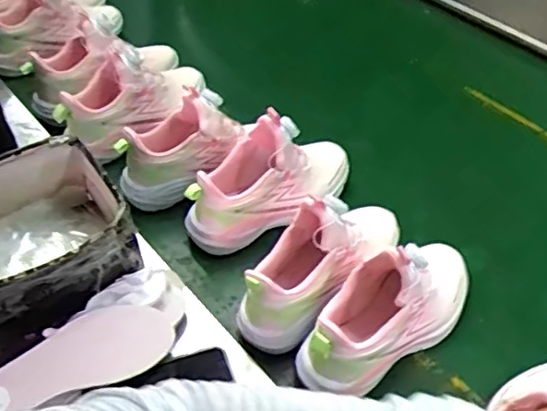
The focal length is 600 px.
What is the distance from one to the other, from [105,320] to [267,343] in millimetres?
174

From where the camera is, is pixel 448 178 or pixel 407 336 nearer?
pixel 407 336

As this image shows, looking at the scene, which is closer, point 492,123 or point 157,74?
point 157,74

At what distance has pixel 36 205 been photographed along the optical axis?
0.687 metres

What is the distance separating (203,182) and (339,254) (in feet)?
0.589

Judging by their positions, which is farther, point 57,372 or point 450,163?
point 450,163

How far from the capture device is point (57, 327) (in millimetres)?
599

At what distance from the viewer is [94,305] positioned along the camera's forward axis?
622 millimetres

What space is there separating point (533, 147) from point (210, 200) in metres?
0.713

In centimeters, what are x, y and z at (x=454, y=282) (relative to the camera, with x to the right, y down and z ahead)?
(20.5, 8.7, 69.2)

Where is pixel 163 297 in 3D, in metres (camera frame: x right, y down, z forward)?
(-0.118, 0.099, 0.646)

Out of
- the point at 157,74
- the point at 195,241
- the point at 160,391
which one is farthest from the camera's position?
the point at 157,74

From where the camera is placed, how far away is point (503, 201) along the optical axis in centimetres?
129.7

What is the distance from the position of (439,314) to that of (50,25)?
75.4 cm

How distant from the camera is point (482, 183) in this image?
4.253 feet

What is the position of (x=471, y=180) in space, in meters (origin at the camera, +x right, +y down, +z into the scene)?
(0.418, -0.053, 1.293)

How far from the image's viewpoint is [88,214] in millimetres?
714

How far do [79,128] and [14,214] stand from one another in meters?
0.191

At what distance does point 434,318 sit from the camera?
664mm

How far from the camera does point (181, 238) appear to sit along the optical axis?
0.774 m

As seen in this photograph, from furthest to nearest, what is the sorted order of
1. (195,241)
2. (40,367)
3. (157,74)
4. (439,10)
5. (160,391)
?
(439,10), (157,74), (195,241), (40,367), (160,391)

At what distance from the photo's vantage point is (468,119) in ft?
3.983

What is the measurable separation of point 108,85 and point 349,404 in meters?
0.585
